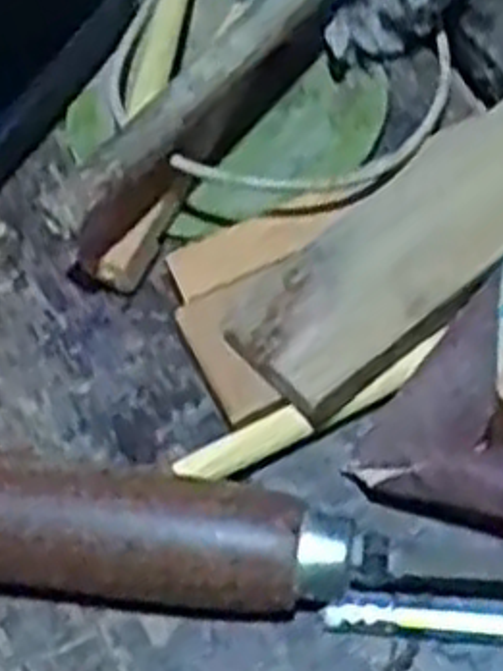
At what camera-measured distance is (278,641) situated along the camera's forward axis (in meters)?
0.306

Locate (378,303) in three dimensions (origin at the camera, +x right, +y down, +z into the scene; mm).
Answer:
(33, -8, 321)

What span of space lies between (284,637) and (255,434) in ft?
0.171

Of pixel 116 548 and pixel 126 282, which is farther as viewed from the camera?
pixel 126 282

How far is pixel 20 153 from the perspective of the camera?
1.264ft

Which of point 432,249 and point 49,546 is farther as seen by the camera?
point 432,249

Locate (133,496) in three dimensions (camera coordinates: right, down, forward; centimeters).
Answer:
(-2.8, 3.9, 29.8)

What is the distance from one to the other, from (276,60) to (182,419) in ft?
0.398

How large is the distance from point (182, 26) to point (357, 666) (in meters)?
0.216

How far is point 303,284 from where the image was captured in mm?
327

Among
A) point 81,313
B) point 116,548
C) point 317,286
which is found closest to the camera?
point 116,548

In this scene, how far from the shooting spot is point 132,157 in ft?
1.099

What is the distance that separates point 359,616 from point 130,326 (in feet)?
0.362

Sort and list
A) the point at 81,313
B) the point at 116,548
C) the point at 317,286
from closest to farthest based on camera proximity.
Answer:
the point at 116,548 → the point at 317,286 → the point at 81,313

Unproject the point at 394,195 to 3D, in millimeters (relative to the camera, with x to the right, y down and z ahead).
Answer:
(40, -39, 344)

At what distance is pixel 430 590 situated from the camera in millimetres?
301

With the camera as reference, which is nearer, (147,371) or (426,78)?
(147,371)

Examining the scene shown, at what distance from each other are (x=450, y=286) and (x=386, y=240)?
2.3 centimetres

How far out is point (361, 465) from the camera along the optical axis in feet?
1.057

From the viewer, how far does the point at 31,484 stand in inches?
11.85

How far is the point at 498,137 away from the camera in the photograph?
350 mm

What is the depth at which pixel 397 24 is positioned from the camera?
1.256ft
